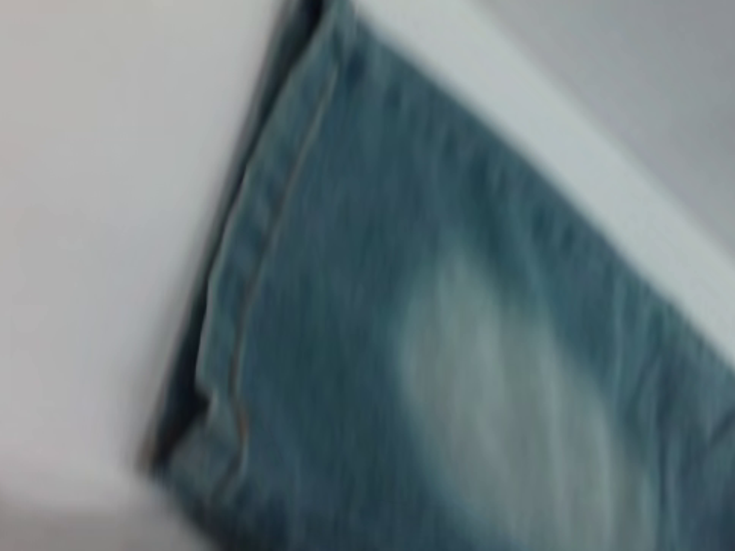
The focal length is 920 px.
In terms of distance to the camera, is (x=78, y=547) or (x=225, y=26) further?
(x=225, y=26)

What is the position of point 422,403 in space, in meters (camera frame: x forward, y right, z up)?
(0.316, 0.019, -0.044)

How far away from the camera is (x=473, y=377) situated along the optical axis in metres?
0.343

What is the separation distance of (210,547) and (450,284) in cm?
14.6

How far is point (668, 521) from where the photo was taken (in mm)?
426

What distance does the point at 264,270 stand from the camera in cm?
27.6

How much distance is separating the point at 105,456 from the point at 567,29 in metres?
0.288

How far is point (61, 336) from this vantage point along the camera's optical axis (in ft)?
0.731

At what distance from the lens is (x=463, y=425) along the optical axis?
33.0cm

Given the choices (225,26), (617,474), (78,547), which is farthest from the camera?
(617,474)

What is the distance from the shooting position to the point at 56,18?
0.804ft

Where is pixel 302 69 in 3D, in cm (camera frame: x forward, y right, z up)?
(31.2, -2.2, 7.0)

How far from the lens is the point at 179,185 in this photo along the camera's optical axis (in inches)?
10.34

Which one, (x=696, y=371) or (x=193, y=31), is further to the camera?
(x=696, y=371)

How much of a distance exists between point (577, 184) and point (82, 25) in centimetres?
26.6

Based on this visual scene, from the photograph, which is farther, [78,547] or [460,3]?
[460,3]

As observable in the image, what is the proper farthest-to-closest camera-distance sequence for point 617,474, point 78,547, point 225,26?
point 617,474 → point 225,26 → point 78,547

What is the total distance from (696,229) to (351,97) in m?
0.297

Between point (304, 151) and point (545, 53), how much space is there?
0.176 m

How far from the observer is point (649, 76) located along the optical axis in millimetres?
435

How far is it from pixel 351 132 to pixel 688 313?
26.4 cm

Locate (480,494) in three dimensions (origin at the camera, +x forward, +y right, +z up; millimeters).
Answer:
(328, 40, -77)

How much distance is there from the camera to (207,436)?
0.802ft
